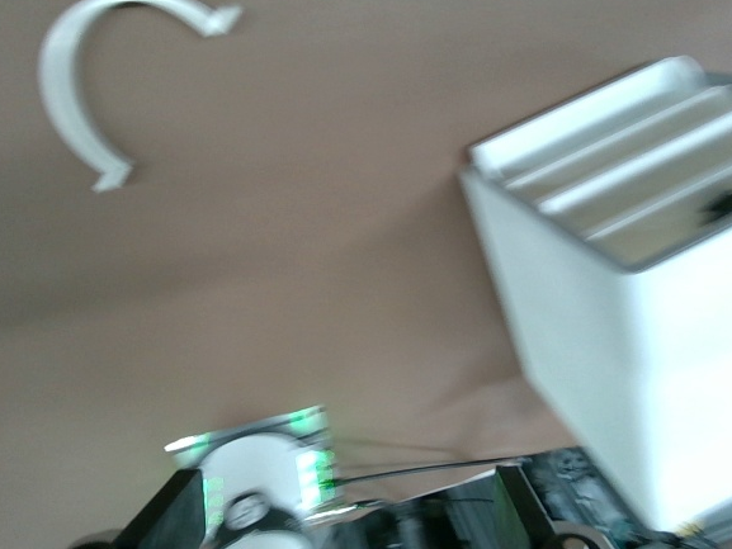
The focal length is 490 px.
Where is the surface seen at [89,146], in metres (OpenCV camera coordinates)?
(-0.249, -0.115, 0.452)

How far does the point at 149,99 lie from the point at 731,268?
50.1 cm

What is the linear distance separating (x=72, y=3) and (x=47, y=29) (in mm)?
30

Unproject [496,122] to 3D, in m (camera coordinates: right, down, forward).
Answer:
(0.147, -0.171, 0.551)

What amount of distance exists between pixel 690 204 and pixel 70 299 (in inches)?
23.44

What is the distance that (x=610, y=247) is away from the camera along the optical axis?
37.9cm

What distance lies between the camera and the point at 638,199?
41.9 centimetres

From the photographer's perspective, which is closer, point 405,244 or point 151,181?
point 151,181

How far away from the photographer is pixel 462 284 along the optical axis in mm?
644

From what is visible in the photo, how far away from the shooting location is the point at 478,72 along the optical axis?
52.1cm

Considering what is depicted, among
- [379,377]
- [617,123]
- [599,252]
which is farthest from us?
[379,377]

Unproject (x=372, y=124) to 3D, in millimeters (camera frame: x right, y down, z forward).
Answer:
(7, -156, 519)

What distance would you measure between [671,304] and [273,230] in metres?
0.386

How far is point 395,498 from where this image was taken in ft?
2.664

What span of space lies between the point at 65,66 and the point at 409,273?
40.1 cm

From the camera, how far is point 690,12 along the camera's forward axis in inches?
21.49

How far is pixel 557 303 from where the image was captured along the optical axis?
1.543 feet

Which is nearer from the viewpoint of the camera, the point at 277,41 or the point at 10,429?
the point at 277,41

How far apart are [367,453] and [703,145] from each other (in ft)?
1.938

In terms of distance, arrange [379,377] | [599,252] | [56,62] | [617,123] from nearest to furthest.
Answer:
1. [599,252]
2. [56,62]
3. [617,123]
4. [379,377]

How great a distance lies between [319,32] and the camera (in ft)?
1.531

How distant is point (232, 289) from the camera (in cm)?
56.6

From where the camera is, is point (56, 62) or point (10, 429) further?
point (10, 429)
